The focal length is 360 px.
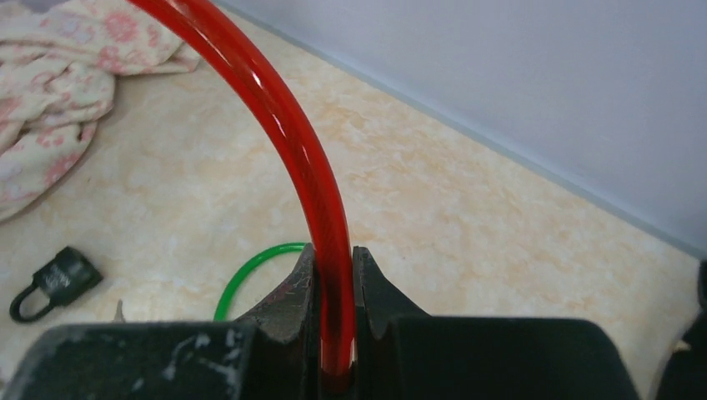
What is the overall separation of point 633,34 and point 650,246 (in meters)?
0.325

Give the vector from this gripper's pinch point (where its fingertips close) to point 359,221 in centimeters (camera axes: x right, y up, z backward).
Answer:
(1.2, -0.6, -35.9)

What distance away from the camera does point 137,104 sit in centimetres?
55.3

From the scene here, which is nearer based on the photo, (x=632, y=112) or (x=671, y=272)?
(x=632, y=112)

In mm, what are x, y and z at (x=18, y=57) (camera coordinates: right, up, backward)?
(-448, 193, -477)

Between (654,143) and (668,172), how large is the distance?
53 millimetres

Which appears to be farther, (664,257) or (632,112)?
(664,257)

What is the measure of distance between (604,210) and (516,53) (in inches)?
11.27

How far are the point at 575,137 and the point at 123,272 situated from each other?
646 millimetres

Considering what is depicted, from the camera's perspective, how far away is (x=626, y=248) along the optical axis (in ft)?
1.759

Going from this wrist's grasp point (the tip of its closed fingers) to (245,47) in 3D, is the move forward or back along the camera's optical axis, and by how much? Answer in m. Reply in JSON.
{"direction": "back", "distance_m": 0.050}

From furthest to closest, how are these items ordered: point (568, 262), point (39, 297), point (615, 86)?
point (568, 262), point (615, 86), point (39, 297)

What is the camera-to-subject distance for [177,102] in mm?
562

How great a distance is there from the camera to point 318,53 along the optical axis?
2.116ft

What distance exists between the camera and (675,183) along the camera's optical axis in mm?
502

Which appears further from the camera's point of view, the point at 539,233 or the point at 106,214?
the point at 539,233

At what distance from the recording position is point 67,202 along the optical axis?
0.472 m

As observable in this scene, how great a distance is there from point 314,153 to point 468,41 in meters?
0.484

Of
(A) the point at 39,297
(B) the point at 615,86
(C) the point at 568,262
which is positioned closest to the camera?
(A) the point at 39,297

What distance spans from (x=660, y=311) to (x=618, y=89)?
313mm

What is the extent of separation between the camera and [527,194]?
1.834ft

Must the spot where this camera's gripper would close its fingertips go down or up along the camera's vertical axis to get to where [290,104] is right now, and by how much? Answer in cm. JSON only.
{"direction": "up", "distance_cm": 4.9}

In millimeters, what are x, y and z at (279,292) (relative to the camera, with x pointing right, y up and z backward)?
(-19, -23, -94)

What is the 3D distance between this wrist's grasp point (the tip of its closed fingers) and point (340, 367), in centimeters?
4.6

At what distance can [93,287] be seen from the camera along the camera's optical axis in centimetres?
43.1

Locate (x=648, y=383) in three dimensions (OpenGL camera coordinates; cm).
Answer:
(37.4, -23.0, -45.3)

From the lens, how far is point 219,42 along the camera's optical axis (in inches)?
3.82
